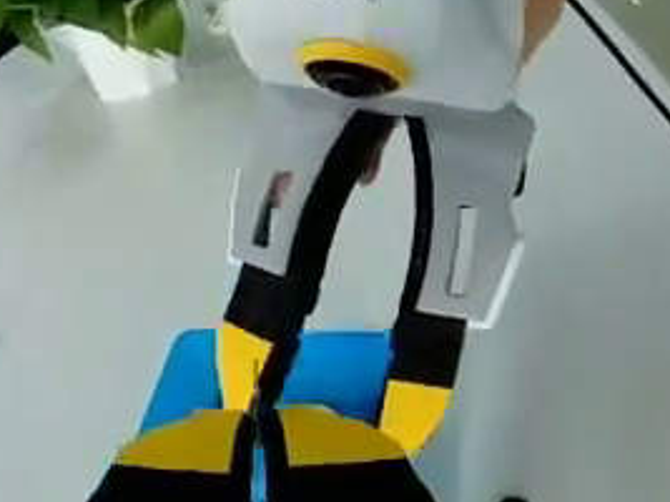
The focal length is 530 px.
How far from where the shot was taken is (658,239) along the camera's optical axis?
1.030 ft

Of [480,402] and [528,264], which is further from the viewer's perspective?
[528,264]

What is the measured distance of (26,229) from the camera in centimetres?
44.9

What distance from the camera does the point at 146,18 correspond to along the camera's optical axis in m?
0.503

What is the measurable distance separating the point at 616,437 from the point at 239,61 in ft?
1.972

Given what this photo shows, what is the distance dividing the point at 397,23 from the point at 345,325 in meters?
0.238

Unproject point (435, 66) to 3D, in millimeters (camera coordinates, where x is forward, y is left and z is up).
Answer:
(111, -23, 40)

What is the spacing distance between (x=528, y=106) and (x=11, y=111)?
0.732 metres

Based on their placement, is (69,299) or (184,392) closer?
(184,392)

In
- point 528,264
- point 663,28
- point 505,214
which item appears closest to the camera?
point 505,214

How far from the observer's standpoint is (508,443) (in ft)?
0.807

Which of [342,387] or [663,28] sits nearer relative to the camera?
[342,387]

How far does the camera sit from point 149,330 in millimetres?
338

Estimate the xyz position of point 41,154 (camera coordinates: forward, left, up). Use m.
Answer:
(0.564, 0.353, 0.110)

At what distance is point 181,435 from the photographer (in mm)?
100

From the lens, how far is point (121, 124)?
57.6 centimetres

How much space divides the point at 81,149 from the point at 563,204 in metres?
0.502

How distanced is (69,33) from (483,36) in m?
0.601

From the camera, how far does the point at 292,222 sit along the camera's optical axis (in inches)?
6.82

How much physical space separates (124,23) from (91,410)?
400 mm

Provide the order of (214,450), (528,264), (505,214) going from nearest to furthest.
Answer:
(214,450) < (505,214) < (528,264)

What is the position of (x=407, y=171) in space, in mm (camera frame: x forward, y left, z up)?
(417, -58, 62)

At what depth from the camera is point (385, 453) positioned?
9.1 cm
